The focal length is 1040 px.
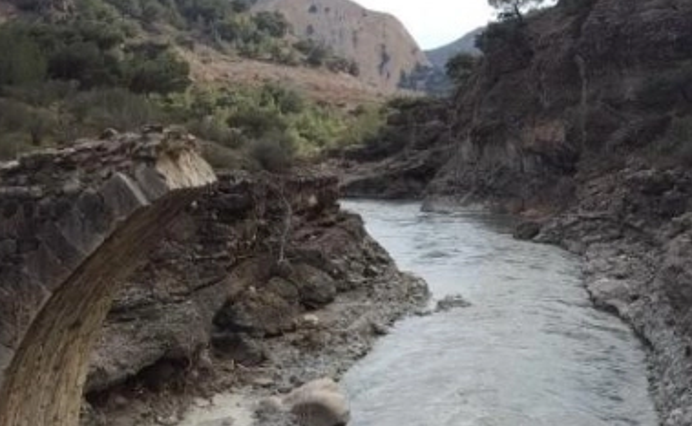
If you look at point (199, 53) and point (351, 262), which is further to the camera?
point (199, 53)

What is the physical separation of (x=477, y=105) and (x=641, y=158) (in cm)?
1651

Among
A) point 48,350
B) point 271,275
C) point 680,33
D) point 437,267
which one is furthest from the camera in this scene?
point 680,33

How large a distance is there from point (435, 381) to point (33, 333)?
10.1m

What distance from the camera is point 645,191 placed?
34431 mm

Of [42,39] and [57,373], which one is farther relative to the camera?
[42,39]

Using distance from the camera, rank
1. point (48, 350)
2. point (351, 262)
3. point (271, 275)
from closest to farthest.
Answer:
1. point (48, 350)
2. point (271, 275)
3. point (351, 262)

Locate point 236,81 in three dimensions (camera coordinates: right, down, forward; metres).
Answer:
(-7.20, -8.75, 72.94)

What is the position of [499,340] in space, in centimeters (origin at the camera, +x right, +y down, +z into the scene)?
(295, 246, 1994)

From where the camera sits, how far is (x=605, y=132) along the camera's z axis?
46.0 metres

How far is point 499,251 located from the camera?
115 feet

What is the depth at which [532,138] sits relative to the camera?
50233 mm

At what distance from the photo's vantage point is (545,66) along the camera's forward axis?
5216 centimetres

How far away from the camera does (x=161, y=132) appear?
8217 millimetres

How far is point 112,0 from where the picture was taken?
82.8m

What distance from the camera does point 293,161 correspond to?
39089mm

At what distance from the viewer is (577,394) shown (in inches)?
637

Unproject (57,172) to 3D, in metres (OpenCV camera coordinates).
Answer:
(-2.00, -0.27, 7.73)

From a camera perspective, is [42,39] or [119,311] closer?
[119,311]

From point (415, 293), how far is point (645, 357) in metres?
7.13

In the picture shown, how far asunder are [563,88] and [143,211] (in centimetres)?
4479

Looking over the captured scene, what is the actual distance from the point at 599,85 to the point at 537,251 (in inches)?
602

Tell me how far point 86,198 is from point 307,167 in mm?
38345
